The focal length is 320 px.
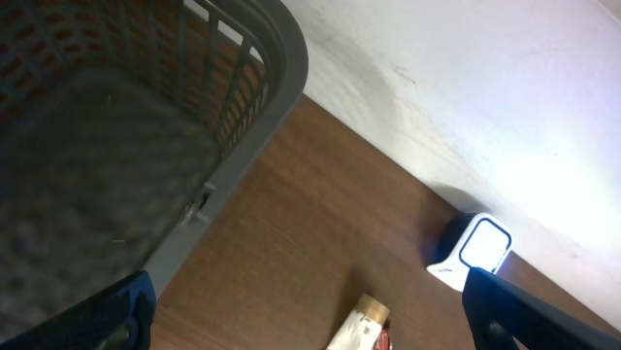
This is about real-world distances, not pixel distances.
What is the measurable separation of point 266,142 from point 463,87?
30.0 cm

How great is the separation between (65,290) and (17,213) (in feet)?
0.34

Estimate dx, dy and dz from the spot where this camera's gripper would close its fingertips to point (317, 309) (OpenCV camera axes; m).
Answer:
(0.011, 0.169, 0.387)

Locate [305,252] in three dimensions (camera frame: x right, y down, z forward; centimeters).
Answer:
(-1.0, 11.9, 49.9)

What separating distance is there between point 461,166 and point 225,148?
0.38 meters

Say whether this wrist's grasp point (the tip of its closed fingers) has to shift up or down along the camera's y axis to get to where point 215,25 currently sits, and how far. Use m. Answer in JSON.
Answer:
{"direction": "up", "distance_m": 0.169}

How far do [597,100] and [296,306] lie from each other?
0.45 m

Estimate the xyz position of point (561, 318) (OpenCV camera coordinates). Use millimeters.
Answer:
(53, 30, 67)

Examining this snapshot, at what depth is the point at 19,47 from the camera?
0.34 metres

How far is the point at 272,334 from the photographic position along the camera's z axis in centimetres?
45.2

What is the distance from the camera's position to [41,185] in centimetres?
37.6

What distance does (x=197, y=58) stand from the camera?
34.1 cm

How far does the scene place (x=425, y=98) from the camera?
0.45 meters

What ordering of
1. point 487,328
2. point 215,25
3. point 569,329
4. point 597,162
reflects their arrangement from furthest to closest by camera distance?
1. point 597,162
2. point 215,25
3. point 487,328
4. point 569,329

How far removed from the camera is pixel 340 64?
477 millimetres

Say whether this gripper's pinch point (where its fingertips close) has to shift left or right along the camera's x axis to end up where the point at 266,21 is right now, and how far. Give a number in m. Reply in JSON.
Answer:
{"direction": "left", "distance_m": 0.035}

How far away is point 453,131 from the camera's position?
467 millimetres

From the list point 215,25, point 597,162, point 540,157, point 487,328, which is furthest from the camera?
point 540,157

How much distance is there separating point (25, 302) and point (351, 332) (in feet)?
1.32

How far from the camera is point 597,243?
1.652 feet

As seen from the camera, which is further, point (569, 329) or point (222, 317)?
point (222, 317)

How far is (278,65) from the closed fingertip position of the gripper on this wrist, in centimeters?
20.0

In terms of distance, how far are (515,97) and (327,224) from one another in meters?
0.32

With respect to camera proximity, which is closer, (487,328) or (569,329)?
(569,329)

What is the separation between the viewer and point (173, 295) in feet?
1.39

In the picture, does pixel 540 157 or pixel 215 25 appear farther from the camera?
pixel 540 157

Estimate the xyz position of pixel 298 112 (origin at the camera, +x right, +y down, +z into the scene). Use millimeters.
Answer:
(-23, -114, 559)
